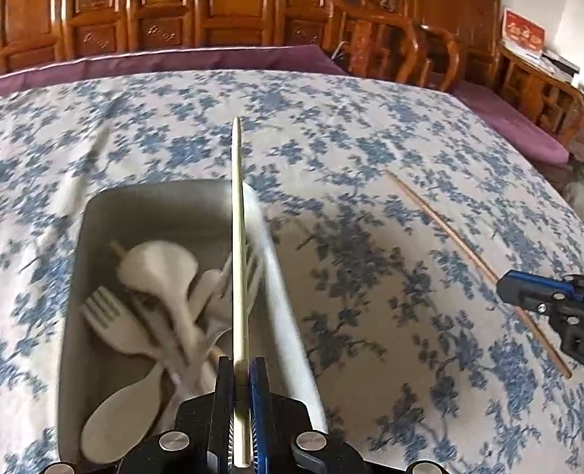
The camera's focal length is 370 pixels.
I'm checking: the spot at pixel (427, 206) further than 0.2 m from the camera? yes
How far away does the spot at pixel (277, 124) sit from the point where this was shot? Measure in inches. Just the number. 18.6
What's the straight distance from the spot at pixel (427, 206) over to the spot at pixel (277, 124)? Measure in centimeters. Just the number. 21.6
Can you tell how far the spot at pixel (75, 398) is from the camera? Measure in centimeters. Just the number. 15.2
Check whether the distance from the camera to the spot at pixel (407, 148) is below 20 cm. no
